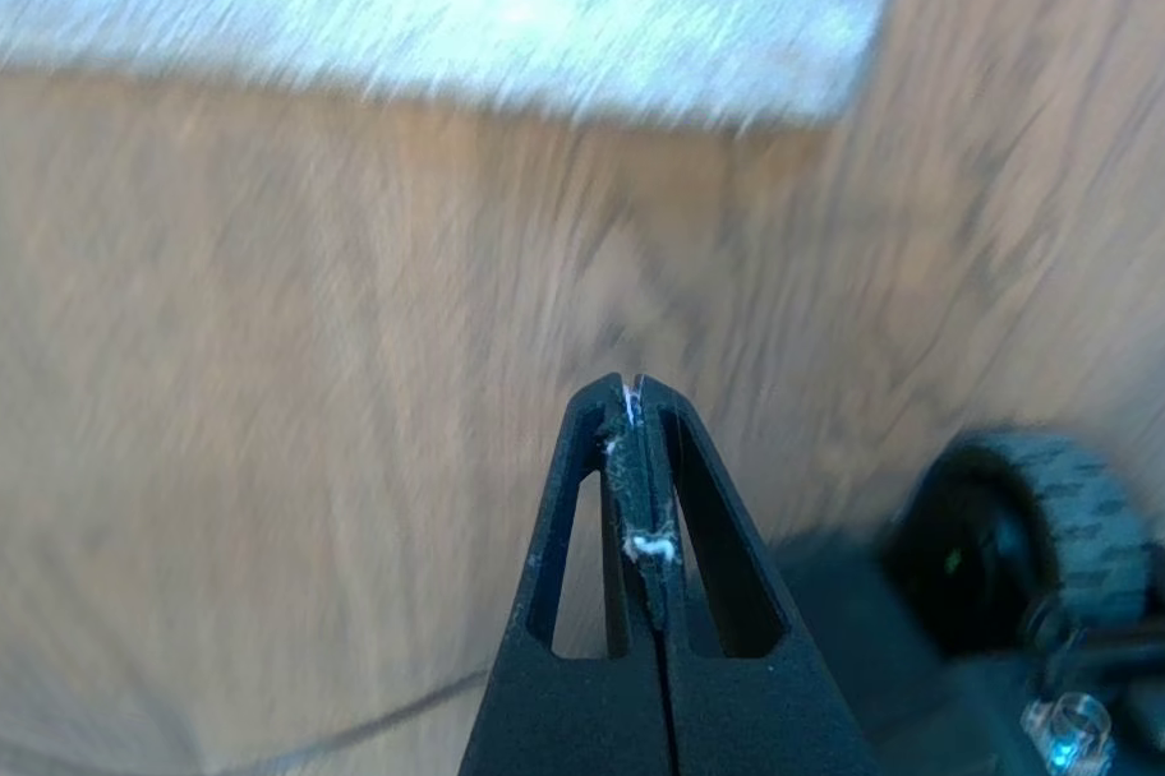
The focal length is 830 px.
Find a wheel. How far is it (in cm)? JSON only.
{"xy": [1018, 545], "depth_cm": 45.2}
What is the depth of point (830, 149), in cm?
37.8
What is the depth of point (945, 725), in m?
0.370
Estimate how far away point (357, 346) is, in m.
0.421
